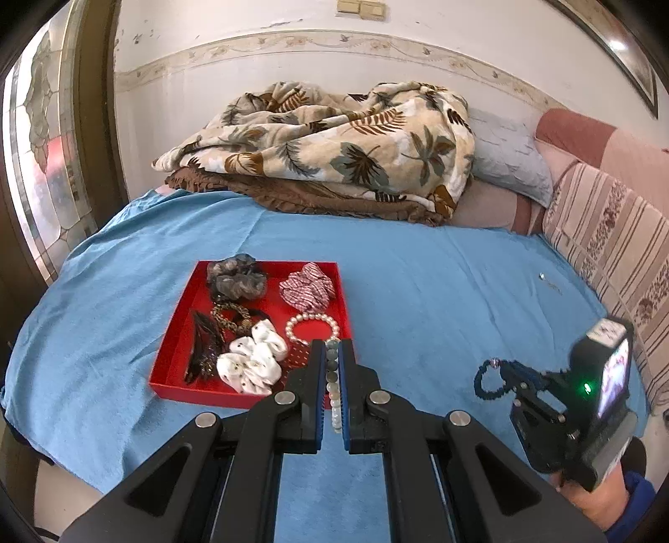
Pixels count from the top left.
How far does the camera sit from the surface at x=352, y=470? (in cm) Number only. 20.6
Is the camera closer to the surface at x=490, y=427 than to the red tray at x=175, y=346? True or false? true
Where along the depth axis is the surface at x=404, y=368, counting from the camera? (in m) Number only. 0.313
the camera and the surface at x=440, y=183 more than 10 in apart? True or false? true
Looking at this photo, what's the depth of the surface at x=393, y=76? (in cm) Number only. 68.3
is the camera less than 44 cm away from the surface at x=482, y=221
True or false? false
